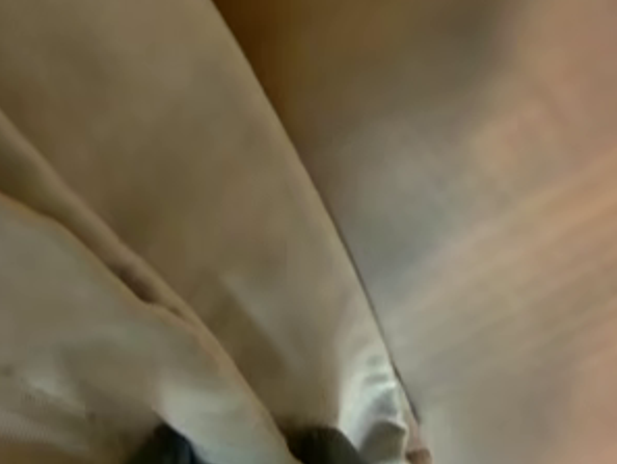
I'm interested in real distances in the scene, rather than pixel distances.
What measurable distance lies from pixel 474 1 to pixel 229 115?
29 mm

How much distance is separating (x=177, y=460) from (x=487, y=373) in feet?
0.155

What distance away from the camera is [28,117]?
0.239 ft

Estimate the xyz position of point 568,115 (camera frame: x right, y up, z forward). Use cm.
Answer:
(3.1, 1.4, 8.3)

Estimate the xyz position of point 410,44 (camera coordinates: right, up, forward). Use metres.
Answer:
(0.011, 0.021, 0.075)

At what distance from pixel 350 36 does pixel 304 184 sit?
0.018 metres

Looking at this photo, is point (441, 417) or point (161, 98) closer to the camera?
point (161, 98)

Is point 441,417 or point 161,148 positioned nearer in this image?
point 161,148

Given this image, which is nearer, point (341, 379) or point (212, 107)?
point (212, 107)

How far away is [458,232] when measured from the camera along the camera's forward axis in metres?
0.089

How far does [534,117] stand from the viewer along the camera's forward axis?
0.083 metres

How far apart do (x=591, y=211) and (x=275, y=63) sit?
0.153 ft

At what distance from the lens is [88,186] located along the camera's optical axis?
77 millimetres

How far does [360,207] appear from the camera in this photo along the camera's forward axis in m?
0.084

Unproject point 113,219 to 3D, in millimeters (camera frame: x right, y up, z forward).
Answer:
(-24, 2, 79)

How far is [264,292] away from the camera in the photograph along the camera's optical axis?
87 mm

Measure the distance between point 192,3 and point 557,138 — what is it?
0.047m

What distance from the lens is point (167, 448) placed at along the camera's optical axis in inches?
3.26

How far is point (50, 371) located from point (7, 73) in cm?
3.8

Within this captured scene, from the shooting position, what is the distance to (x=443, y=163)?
83mm

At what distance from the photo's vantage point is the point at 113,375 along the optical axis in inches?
3.36
